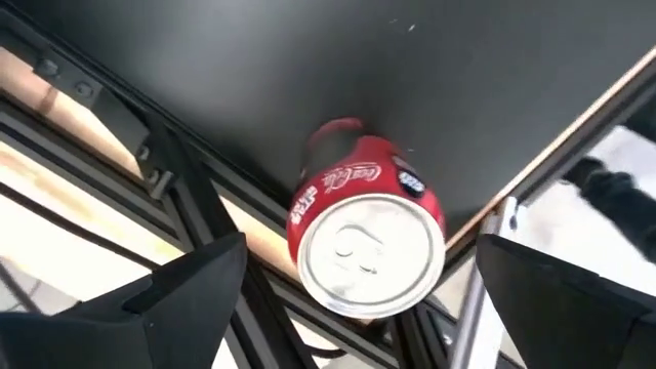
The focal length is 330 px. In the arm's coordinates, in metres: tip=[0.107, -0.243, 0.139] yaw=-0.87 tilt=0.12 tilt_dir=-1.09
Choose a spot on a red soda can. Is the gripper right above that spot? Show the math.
Red soda can: pixel (368, 231)
Going straight down, the gripper lands at: (347, 209)
Offset right in the picture ≈ 0.009 m
Offset up in the picture ≈ -0.011 m
Picture right, in the arm's axes = (cos(yaw), sin(yaw)) = (cos(-0.87), sin(-0.87)) = (0.645, -0.764)
Picture up, in the arm's axes = (-sin(yaw), cos(yaw)) = (0.764, 0.645)
Move = offset right × picture right + offset up × picture up = 0.009 × (0.645, -0.764) + (-0.011) × (0.764, 0.645) = (-0.003, -0.014) m
Target = tip + move = (0.107, -0.243) + (-0.003, -0.014) = (0.104, -0.257) m
Length of the move = √((-0.003)² + (-0.014)²) = 0.014 m
Lined up (within 0.02 m)? 0.014 < 0.02, so yes
